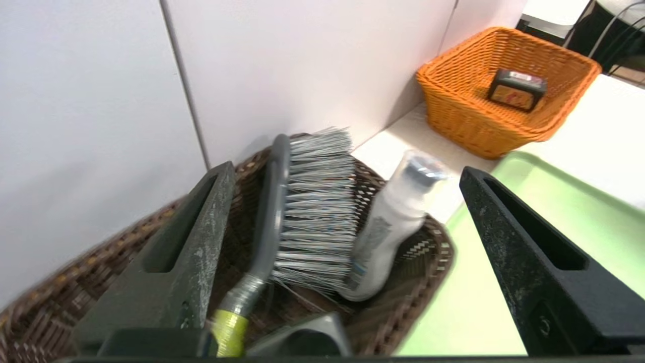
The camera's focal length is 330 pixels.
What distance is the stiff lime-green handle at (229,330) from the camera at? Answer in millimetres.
About 209 mm.
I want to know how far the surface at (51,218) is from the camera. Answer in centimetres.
About 20.6 cm.
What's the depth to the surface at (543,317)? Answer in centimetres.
About 8.0 cm.
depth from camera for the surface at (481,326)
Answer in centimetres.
About 32.7 cm.
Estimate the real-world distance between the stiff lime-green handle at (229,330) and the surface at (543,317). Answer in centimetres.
About 18.3 cm.
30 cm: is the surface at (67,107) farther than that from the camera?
No.
